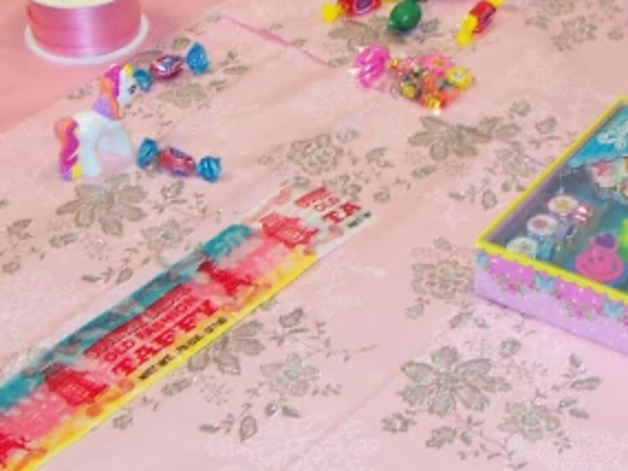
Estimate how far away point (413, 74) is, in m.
1.151
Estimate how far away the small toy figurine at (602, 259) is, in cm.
95.4
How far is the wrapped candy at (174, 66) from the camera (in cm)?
114.9
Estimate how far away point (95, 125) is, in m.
1.063
